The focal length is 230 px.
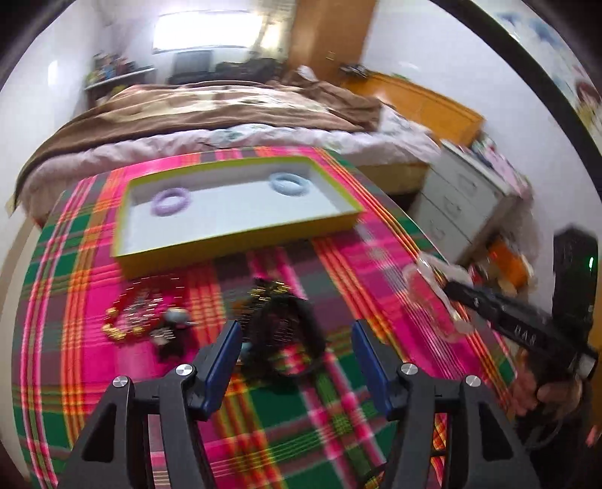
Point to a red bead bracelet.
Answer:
[132, 316]

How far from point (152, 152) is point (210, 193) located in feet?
1.416

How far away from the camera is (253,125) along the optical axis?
64.9 centimetres

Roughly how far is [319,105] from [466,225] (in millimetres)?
1090

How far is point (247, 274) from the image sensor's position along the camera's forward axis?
0.718 ft

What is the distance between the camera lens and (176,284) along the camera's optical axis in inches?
7.57

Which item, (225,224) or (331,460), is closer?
(331,460)

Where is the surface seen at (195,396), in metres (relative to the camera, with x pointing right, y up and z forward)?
(-0.035, -0.045, 0.063)

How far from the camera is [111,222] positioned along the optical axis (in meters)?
0.224

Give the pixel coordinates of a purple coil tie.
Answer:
[171, 201]

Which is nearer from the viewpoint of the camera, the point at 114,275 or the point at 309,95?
the point at 114,275

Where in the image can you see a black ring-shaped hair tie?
(271, 320)

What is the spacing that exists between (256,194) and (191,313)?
188mm

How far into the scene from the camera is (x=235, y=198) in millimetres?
290

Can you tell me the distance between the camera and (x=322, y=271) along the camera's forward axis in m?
0.239

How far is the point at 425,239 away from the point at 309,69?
7.041ft

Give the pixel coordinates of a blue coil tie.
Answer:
[290, 184]

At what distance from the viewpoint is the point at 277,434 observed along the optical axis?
5.12 inches

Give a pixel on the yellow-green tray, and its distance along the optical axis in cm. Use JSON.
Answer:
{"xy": [241, 248], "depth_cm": 22.6}

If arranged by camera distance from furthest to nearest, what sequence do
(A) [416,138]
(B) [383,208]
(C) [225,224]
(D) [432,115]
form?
(D) [432,115]
(A) [416,138]
(B) [383,208]
(C) [225,224]

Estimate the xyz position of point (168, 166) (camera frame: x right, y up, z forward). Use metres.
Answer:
(-0.225, 0.169, 0.329)

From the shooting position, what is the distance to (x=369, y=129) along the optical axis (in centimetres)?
89.6
